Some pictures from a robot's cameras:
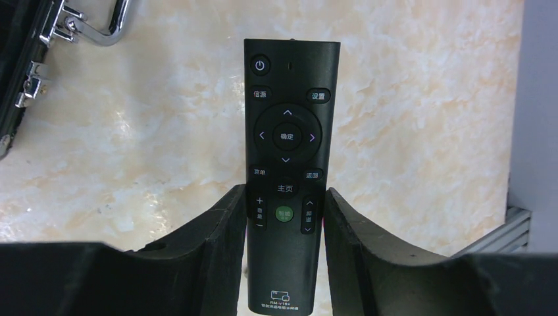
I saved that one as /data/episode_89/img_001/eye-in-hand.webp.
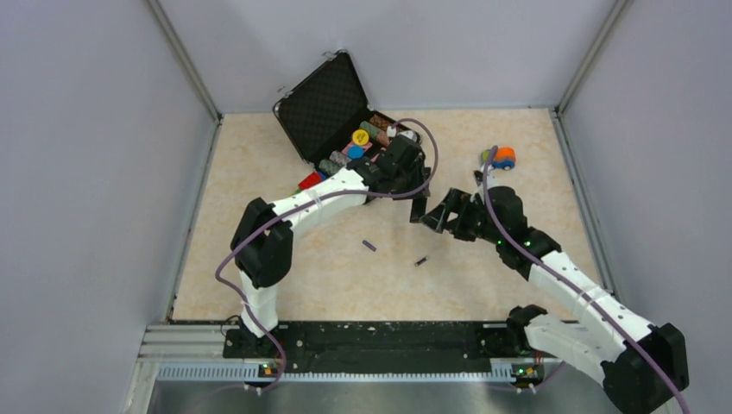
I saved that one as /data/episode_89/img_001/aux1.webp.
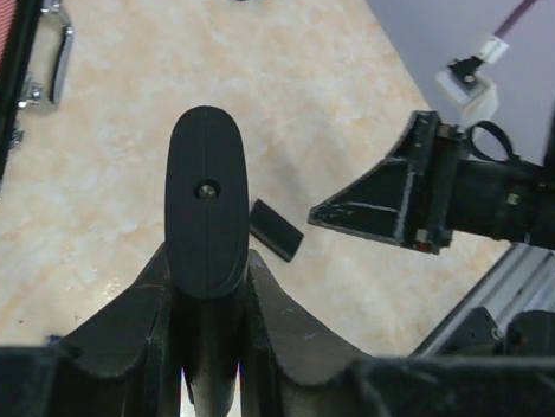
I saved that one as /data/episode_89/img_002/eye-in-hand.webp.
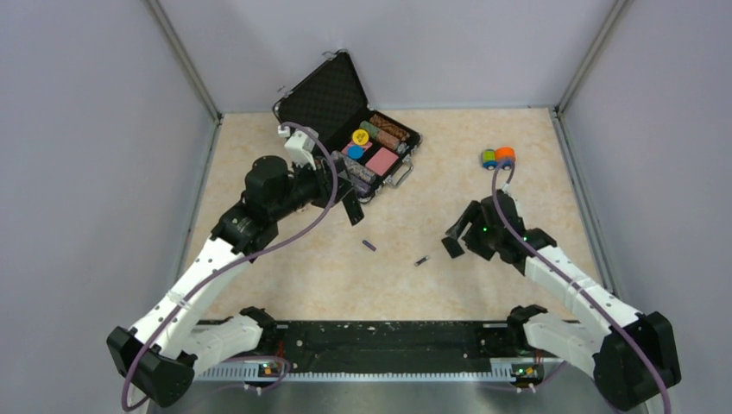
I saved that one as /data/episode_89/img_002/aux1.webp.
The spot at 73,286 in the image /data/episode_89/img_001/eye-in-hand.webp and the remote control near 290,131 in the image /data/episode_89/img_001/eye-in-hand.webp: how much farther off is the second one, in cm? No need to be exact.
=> 9
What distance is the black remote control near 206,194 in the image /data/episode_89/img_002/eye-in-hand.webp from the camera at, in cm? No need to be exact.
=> 9
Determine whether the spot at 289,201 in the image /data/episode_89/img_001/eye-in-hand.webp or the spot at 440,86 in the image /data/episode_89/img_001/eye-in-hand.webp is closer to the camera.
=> spot at 289,201 in the image /data/episode_89/img_001/eye-in-hand.webp
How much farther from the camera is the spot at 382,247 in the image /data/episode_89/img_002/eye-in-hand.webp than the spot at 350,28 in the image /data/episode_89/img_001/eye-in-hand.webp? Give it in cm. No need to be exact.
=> 33
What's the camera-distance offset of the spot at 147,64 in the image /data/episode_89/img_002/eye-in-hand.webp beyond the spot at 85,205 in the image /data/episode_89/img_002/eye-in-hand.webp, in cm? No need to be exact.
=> 8
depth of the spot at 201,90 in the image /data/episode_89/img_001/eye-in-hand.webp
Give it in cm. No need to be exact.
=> 24
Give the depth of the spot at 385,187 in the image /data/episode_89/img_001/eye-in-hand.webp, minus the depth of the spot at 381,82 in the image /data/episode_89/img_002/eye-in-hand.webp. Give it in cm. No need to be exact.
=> -36
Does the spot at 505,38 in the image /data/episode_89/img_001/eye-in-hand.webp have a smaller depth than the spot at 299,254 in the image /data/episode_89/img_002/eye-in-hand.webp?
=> Yes
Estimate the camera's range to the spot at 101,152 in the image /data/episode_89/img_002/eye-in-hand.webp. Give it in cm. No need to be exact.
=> 44
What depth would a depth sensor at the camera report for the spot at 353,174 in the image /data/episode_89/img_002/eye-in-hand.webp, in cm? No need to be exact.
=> 63
